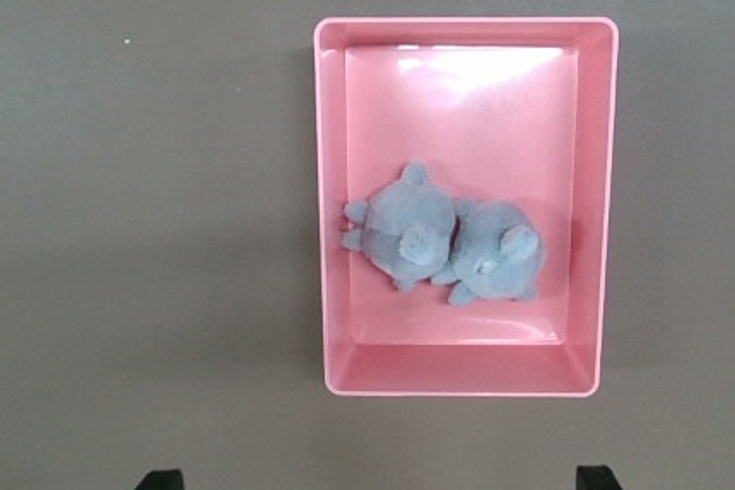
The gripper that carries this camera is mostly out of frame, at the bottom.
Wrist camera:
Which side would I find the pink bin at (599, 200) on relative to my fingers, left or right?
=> right
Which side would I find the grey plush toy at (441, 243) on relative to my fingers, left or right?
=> right
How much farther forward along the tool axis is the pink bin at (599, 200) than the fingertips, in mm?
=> 411
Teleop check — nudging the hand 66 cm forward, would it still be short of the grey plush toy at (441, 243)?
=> Nope
